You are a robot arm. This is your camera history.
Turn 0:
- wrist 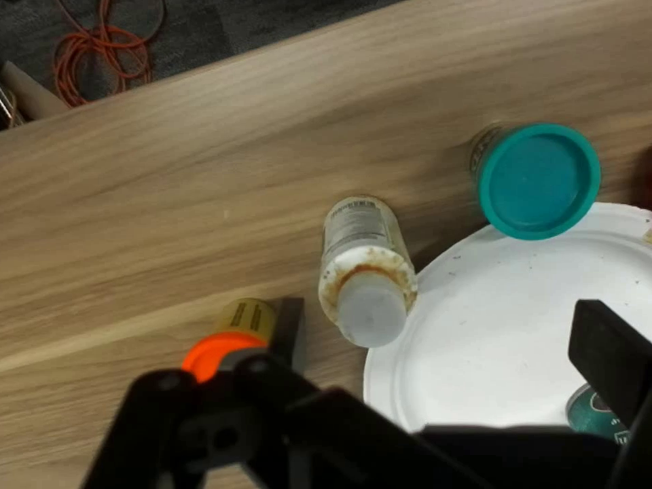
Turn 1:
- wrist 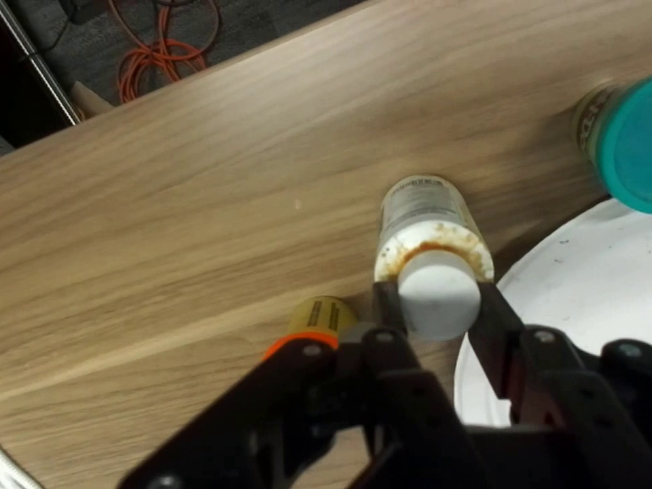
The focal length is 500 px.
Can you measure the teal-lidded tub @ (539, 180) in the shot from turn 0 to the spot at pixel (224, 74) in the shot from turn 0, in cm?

About 15.7 cm

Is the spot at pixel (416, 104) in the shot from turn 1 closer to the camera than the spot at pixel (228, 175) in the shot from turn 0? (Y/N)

Y

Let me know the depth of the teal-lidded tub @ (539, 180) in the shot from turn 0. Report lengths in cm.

About 20.9 cm

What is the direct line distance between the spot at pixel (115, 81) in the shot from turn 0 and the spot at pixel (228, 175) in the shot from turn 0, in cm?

About 122.6 cm

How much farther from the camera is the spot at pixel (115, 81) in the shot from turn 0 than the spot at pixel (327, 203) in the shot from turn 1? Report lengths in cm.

107.2 cm

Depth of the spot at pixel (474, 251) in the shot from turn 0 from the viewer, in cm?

About 25.8 cm

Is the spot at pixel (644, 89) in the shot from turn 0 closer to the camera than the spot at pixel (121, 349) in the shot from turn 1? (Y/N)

Y

